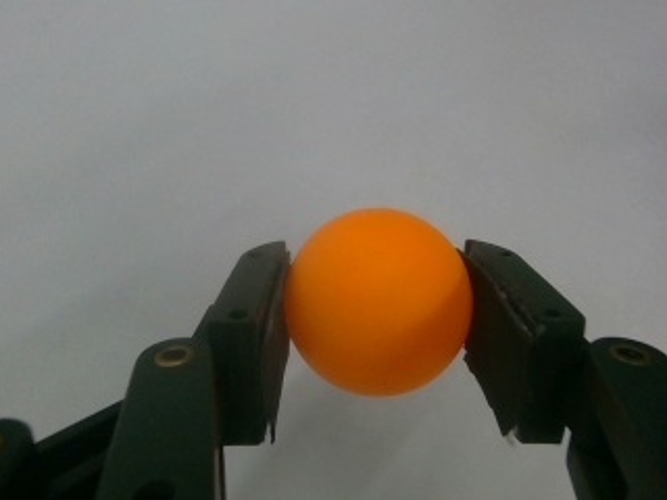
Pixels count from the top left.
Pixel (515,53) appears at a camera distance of 271 mm.
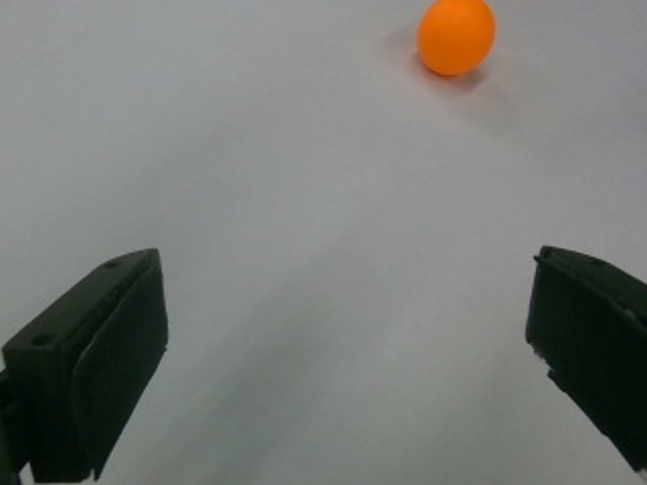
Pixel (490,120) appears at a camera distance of 236 mm.
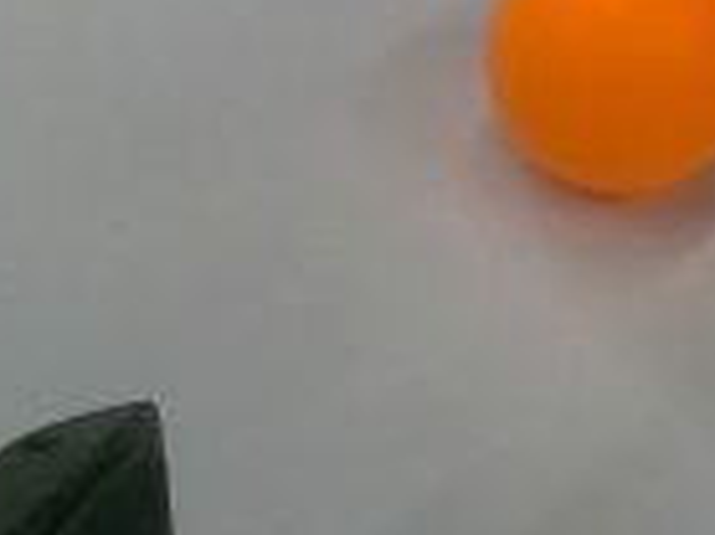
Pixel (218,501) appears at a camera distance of 143 mm.
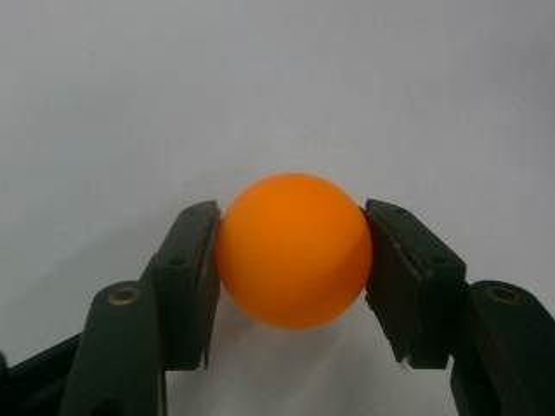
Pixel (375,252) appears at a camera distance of 89 mm.
